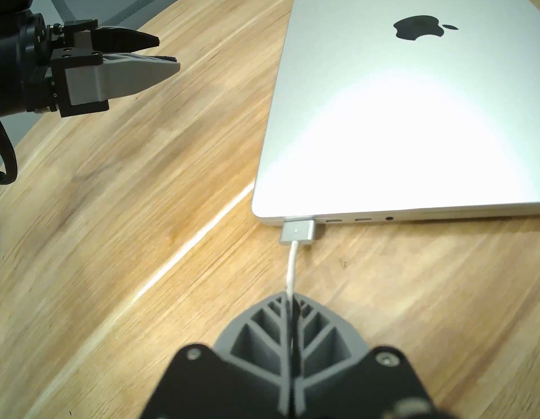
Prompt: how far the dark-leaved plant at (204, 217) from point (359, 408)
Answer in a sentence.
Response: The camera can't see the dark-leaved plant from here.

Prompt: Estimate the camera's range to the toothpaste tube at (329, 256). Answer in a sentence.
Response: This photo doesn't show any toothpaste tube.

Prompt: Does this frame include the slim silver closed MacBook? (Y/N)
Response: Y

